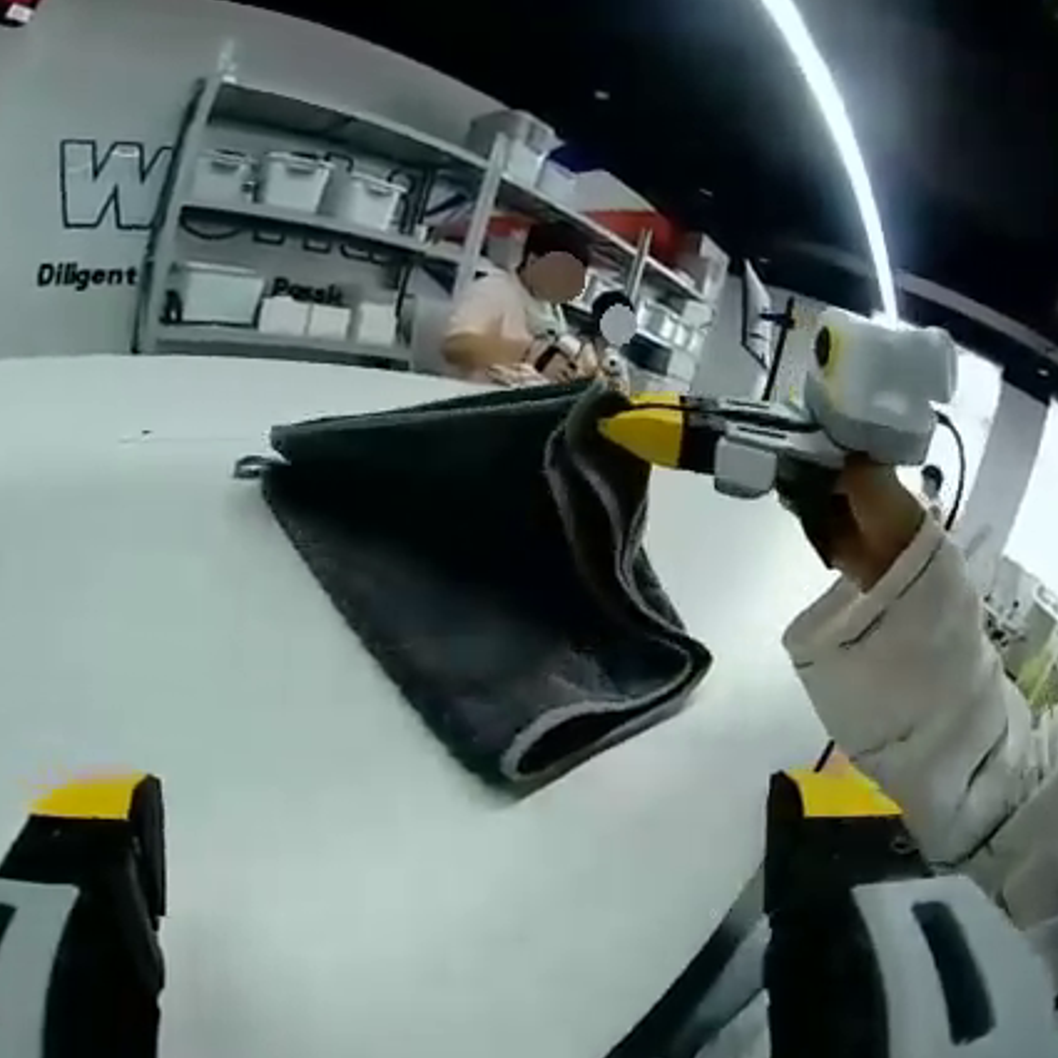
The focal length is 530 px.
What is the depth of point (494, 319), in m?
1.671
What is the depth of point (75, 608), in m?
0.222
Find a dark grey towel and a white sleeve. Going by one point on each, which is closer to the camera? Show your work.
Dark grey towel: at (469, 526), depth ≈ 34.0 cm
White sleeve: at (894, 660), depth ≈ 19.8 cm
Comparison: 19.8 < 34.0
Answer: white sleeve
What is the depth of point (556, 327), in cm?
179.3
